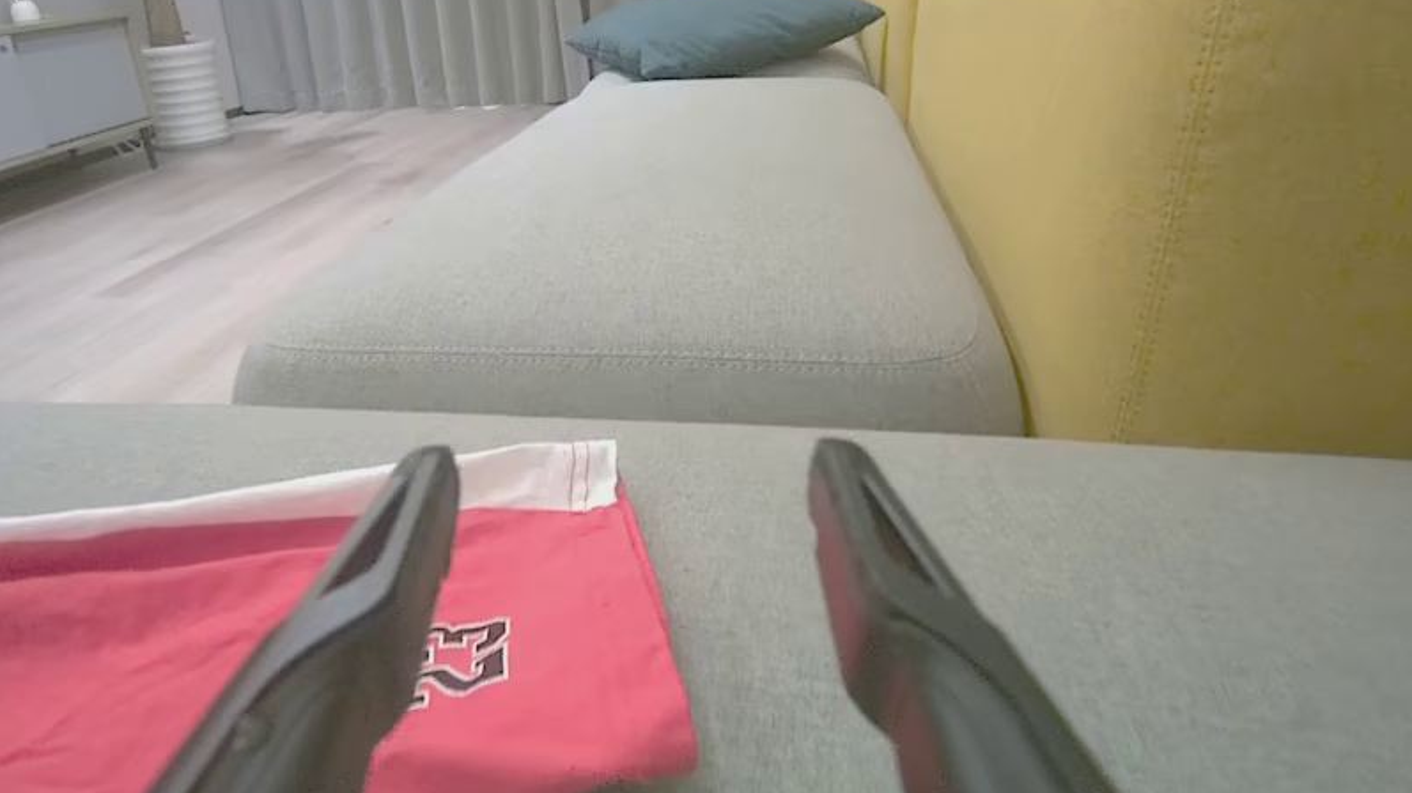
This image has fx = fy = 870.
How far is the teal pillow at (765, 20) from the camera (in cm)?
165.6
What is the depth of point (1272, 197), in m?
0.403
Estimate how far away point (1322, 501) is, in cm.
32.0
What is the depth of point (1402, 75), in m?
0.365
